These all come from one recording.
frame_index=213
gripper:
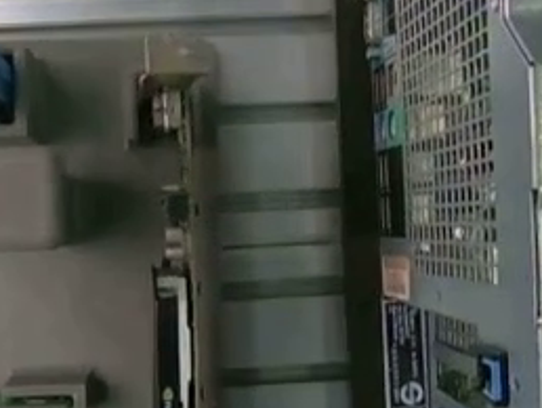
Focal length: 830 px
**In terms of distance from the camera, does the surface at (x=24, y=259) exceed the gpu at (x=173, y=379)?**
Yes

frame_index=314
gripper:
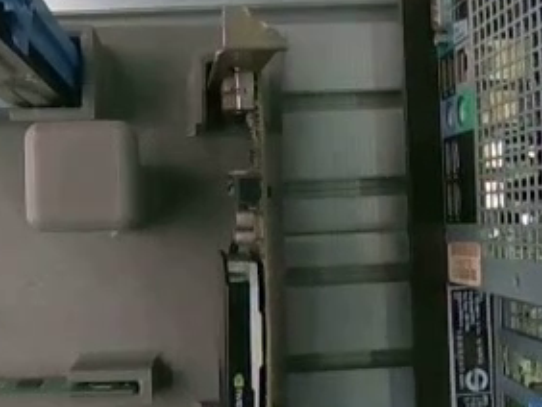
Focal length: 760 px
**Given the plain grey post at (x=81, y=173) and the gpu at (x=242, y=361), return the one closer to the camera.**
The plain grey post

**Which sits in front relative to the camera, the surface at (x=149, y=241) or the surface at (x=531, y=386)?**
The surface at (x=531, y=386)

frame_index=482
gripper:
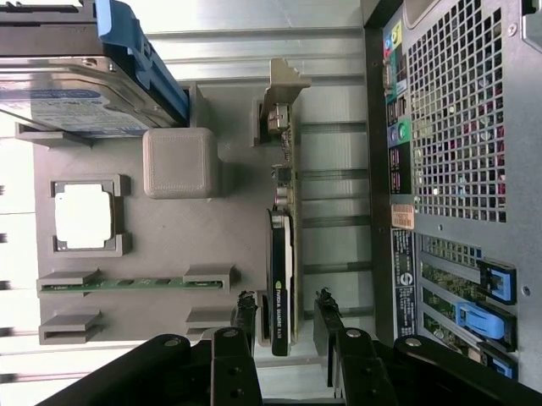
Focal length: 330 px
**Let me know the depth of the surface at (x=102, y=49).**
12.2 cm

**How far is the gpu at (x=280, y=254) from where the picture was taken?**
20.1 cm

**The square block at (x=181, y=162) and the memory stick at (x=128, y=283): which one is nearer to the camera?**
The square block

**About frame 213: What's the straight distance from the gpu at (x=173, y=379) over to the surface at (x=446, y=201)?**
11.3 cm

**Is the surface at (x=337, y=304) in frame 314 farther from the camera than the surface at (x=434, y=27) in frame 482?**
Yes

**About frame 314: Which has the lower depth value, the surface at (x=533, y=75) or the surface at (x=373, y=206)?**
The surface at (x=533, y=75)

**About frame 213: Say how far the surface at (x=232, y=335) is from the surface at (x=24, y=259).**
10.0 cm

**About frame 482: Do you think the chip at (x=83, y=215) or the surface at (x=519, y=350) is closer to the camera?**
The surface at (x=519, y=350)

